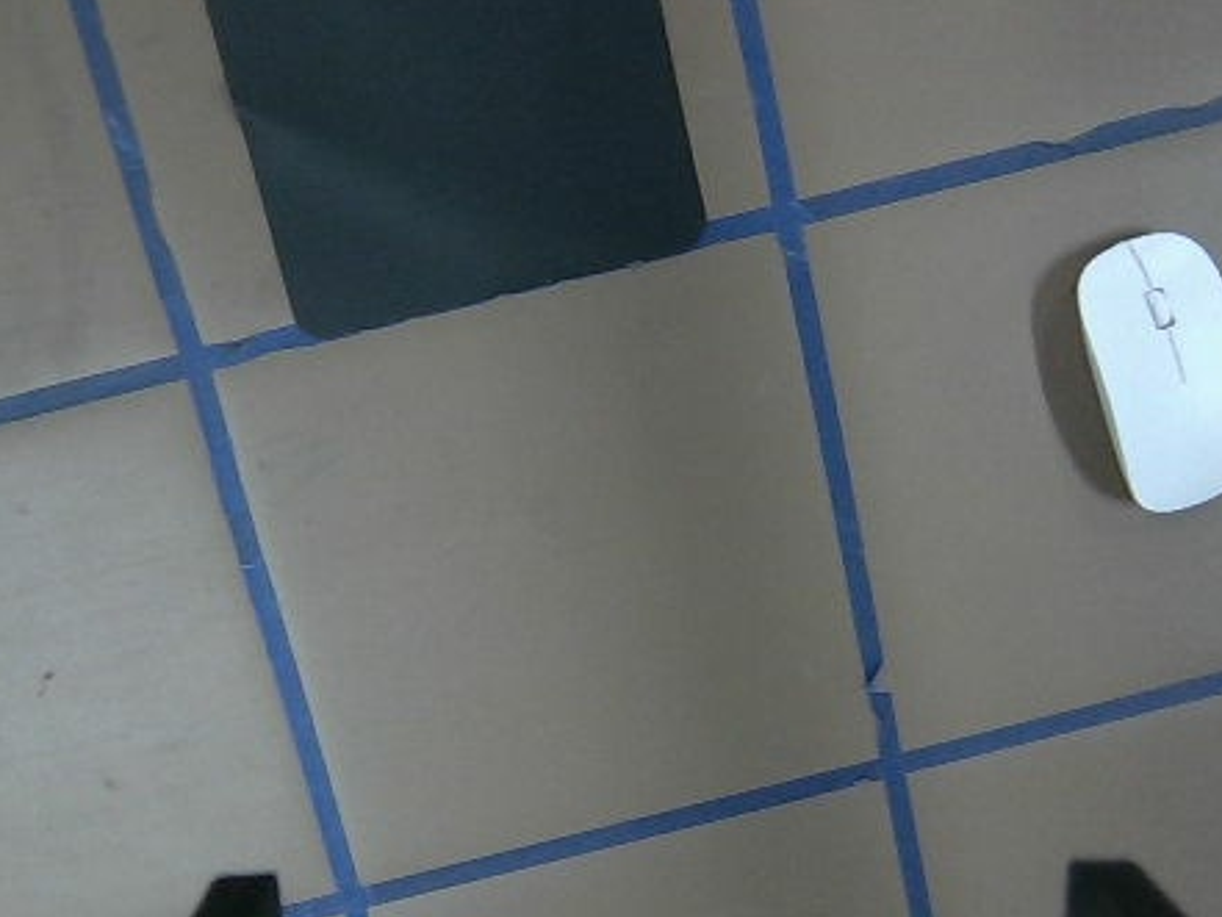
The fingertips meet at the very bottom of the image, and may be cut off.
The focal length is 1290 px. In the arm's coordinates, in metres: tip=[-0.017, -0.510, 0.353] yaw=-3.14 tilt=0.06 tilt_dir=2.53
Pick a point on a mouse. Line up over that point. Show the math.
Mouse: at (1165, 342)
Spot straight below the gripper: (561, 449)
Offset right in the image ≈ 0.236 m
Offset up in the image ≈ 0.039 m
Image right, in the arm's axes = (cos(yaw), sin(yaw)) = (cos(-3.14), sin(-3.14)) = (-1.000, -0.002)
Image up, in the arm's axes = (-sin(yaw), cos(yaw)) = (0.002, -1.000)
Move = offset right * image right + offset up * image up = 0.236 * (-1.000, -0.002) + 0.039 * (0.002, -1.000) = (-0.236, -0.039) m
Target = tip + move = (-0.017, -0.510) + (-0.236, -0.039) = (-0.253, -0.549) m
Distance to move = sqrt((-0.236)^2 + (-0.039)^2) = 0.239 m
Lined up to begin with (within 0.02 m)? 0.239 >= 0.02, so no
